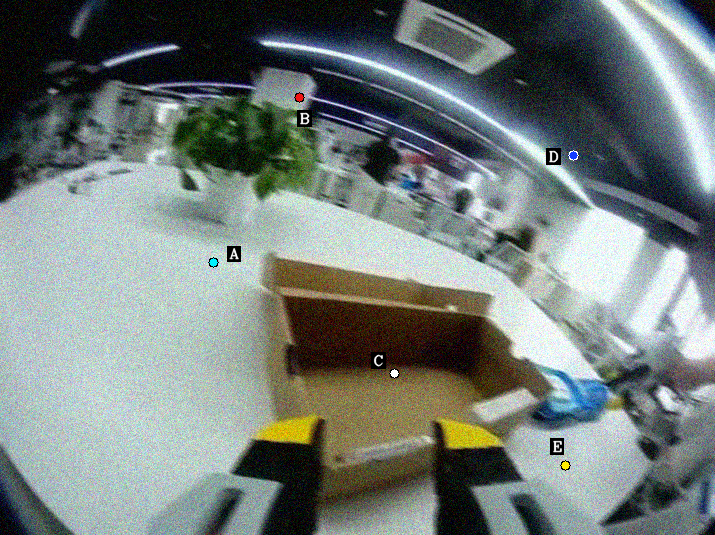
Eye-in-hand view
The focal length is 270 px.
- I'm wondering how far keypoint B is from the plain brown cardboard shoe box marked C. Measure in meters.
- ~5.65 m
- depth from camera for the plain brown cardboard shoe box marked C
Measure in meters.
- ~0.31 m
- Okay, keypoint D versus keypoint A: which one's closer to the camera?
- keypoint A
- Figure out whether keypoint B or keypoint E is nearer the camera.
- keypoint E
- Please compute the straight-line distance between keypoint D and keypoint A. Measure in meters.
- ~4.99 m
